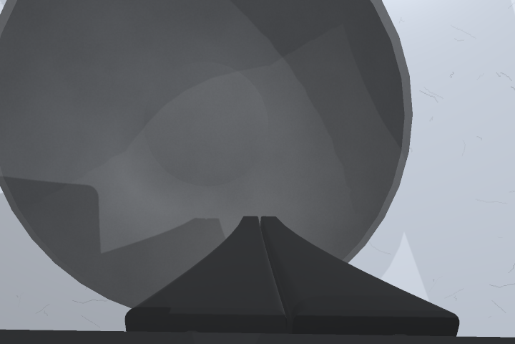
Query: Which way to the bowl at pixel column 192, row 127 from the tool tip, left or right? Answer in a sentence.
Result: In this image, the bowl at pixel column 192, row 127 sits on the gripper's left.
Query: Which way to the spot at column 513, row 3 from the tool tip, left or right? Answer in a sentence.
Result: In this image, the spot at column 513, row 3 sits on the gripper's right.
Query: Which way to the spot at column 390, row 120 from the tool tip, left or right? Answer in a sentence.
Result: In this image, the spot at column 390, row 120 sits on the gripper's right.
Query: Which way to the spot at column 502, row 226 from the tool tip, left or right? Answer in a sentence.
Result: In this image, the spot at column 502, row 226 sits on the gripper's right.
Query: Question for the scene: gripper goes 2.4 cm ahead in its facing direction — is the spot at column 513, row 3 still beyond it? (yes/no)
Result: yes
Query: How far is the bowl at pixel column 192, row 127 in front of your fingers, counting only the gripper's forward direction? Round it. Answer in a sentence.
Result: Along the tool axis, the bowl at pixel column 192, row 127 sits beyond the tool tip by 5 cm.
